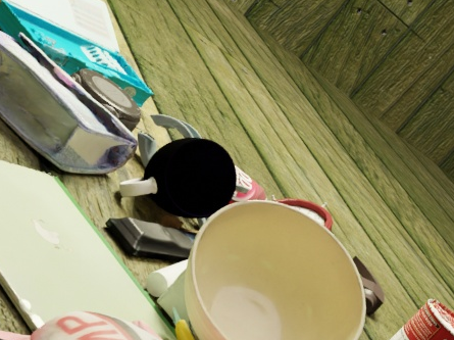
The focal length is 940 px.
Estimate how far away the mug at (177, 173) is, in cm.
100.3
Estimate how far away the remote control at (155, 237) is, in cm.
93.9
